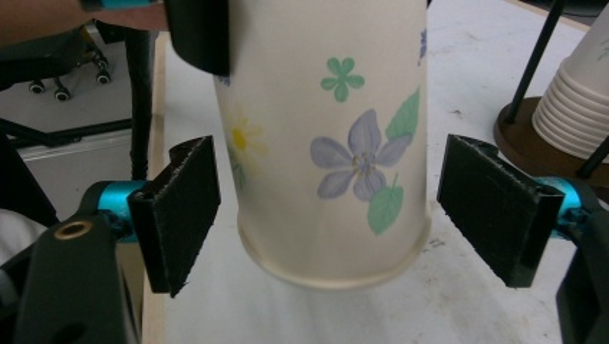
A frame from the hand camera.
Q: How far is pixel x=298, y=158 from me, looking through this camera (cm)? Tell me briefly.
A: Estimated at 8.8 centimeters.
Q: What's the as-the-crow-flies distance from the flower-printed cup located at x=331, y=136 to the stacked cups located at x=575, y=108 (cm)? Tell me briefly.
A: 21.5 centimeters
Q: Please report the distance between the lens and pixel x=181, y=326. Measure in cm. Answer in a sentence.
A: The camera is 16.4 centimeters from pixel x=181, y=326.
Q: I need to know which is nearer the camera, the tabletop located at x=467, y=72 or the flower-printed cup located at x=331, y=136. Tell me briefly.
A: Going with the flower-printed cup.
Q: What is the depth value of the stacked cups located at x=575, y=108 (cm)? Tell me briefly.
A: 20.7 centimeters from the camera.
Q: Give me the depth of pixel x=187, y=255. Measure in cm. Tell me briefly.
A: Around 8.5 centimeters.
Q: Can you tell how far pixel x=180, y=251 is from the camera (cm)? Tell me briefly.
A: About 8.0 centimeters from the camera.
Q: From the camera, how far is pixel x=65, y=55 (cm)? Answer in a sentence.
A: The camera is 32.6 centimeters from pixel x=65, y=55.
